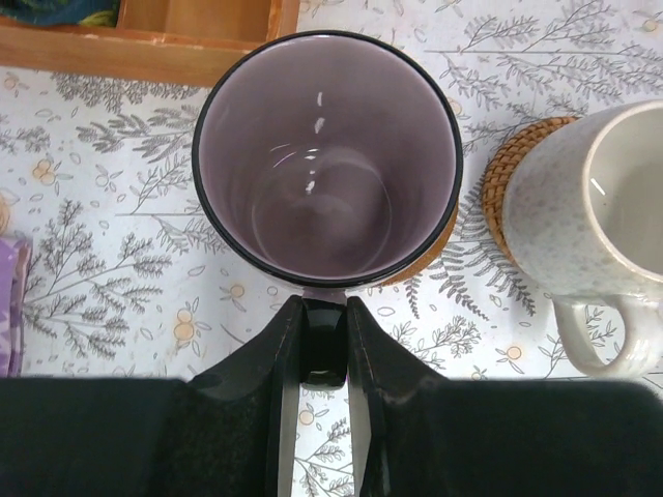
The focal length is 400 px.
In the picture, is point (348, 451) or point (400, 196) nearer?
point (400, 196)

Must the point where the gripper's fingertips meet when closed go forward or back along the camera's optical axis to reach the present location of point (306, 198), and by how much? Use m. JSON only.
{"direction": "forward", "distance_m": 0.033}

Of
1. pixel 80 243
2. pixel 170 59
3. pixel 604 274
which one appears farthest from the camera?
pixel 80 243

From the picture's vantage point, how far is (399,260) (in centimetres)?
12.9

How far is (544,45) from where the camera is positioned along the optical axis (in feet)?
0.86

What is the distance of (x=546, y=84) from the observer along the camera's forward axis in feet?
0.85

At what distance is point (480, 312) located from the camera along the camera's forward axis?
0.820ft

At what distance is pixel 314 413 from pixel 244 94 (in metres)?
0.19

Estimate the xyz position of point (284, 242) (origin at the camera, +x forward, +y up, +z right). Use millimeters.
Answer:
(176, 5, -22)

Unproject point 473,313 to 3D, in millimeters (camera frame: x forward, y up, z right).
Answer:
(250, -37, 87)

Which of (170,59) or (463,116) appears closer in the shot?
(170,59)

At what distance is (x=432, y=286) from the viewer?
0.25 m

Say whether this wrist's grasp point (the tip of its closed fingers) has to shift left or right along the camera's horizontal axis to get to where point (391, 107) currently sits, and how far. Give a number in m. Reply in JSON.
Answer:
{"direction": "right", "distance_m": 0.025}

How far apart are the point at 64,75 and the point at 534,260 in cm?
31.4

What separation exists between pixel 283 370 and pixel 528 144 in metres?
0.23

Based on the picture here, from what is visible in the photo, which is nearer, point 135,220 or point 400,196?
point 400,196

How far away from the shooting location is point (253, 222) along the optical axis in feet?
0.57

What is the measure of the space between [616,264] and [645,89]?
0.17m

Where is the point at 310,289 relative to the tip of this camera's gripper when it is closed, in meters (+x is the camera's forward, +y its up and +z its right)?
(-0.016, 0.007, -0.004)

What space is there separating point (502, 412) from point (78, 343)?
0.29m

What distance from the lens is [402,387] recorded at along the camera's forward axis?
70 millimetres

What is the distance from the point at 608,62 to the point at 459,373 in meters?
0.22

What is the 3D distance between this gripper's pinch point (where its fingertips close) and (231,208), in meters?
0.05

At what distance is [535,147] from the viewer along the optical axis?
20.7 centimetres

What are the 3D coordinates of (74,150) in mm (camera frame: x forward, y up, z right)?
(264, 69, -172)

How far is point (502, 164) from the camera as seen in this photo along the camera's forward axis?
250 mm

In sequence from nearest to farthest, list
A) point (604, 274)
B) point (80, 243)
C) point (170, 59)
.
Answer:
point (604, 274), point (170, 59), point (80, 243)
